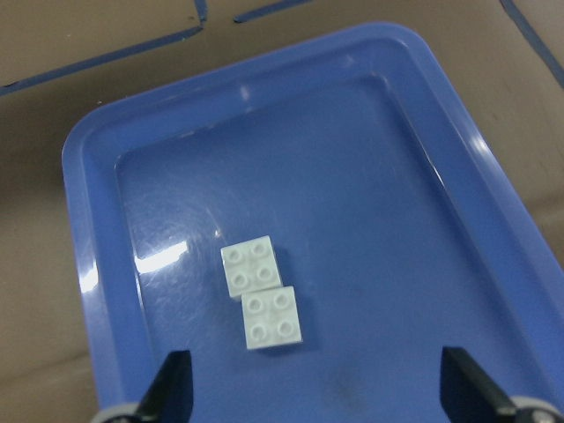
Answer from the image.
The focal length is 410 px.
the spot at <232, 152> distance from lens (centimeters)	30.1
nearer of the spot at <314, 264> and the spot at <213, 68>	spot at <314, 264>
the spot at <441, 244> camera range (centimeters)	26.2
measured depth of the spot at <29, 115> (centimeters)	33.2
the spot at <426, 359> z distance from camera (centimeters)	23.9
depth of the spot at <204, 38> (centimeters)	34.6
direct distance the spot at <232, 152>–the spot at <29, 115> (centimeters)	17.7
